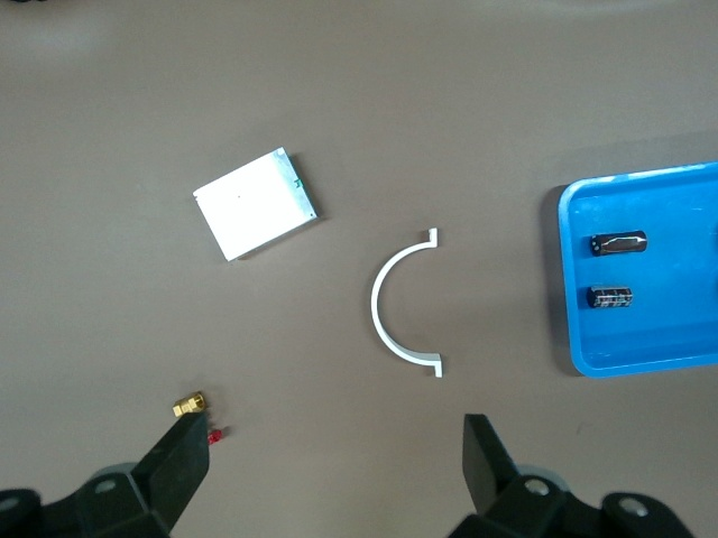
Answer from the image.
Judging by eye, the capacitors @ 617,243 are 56 centimetres from the camera.
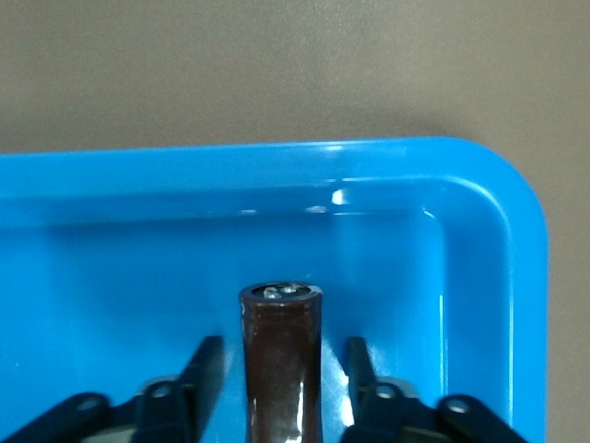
Judging by eye, the surface at 254,236 is 15 centimetres from the camera.
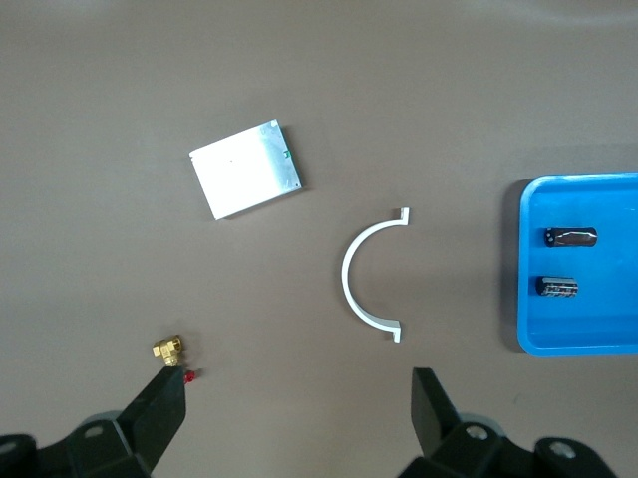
Judging by eye, the capacitors @ 569,235 are 54 centimetres from the camera.
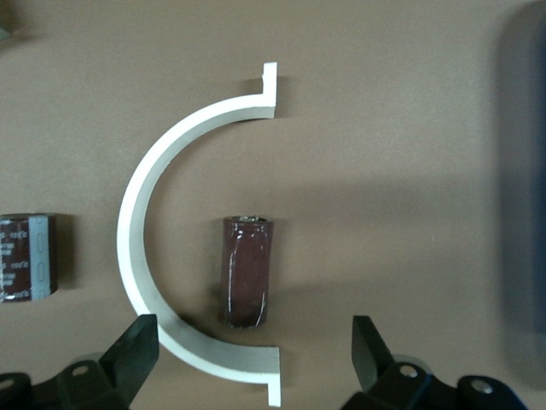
Judging by eye, the dark-brown electrolytic capacitor @ 246,271 is 18 centimetres from the camera.
